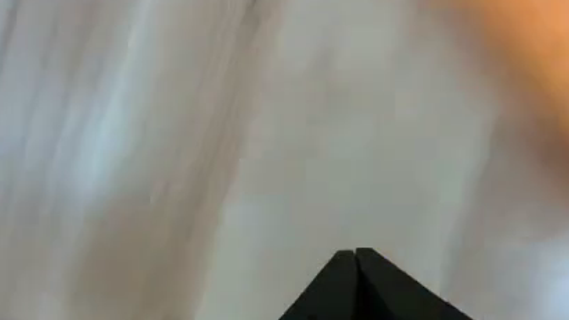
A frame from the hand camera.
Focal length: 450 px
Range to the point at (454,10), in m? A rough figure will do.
0.16 meters, roughly.
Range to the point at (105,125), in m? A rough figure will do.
0.14 meters, roughly.
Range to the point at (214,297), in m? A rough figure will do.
0.15 meters, roughly.
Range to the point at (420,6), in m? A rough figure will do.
0.16 meters, roughly.
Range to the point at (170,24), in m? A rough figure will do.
0.15 meters, roughly.
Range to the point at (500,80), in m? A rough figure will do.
0.17 meters, roughly.
